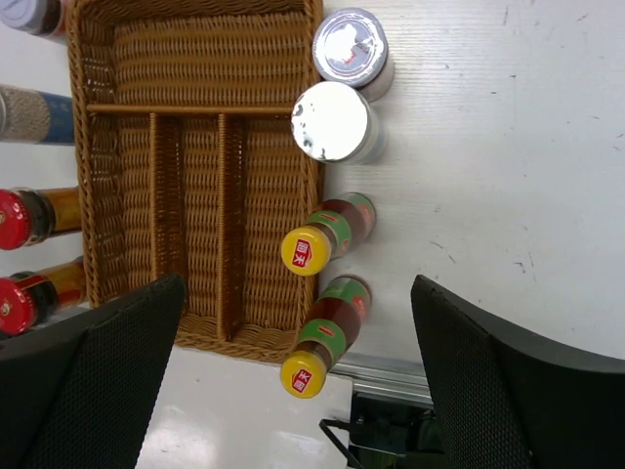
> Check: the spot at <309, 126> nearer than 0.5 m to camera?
Yes
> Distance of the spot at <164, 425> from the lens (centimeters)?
About 56.6 cm
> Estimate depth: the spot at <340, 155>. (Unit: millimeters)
About 275 mm
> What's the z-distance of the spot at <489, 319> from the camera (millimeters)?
About 98 mm
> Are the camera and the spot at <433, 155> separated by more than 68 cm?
No
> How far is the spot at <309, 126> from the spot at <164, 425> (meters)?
About 0.510 m
